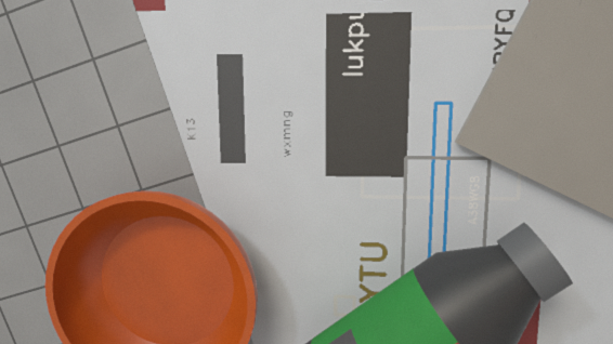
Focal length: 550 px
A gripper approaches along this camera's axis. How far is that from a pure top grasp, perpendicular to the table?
10°.
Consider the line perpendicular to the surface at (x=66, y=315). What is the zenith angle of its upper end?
82°.
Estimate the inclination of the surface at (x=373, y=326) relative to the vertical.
35°.
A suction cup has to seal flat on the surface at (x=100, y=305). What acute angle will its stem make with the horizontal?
51°.
